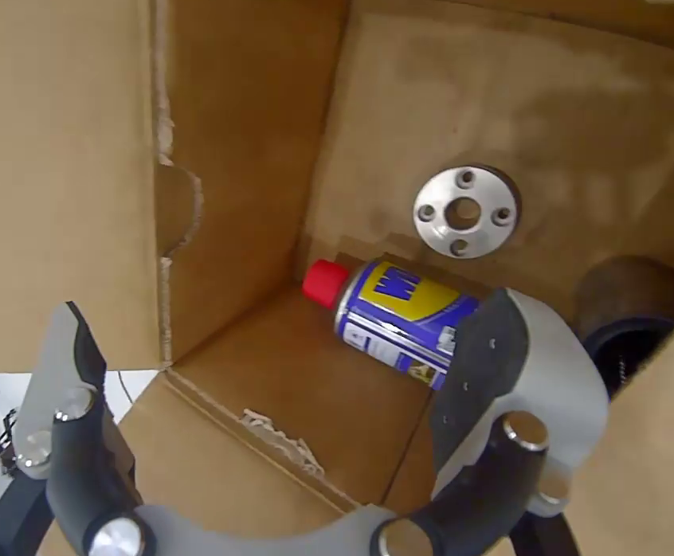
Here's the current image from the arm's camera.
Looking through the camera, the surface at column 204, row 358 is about 24.2 cm away.
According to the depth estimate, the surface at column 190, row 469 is 18.9 cm from the camera.
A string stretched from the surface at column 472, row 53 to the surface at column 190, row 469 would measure 27.4 cm.
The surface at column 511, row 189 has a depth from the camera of 23.5 cm.
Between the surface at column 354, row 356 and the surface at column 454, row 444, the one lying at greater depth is the surface at column 354, row 356.
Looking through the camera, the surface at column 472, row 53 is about 22.0 cm away.
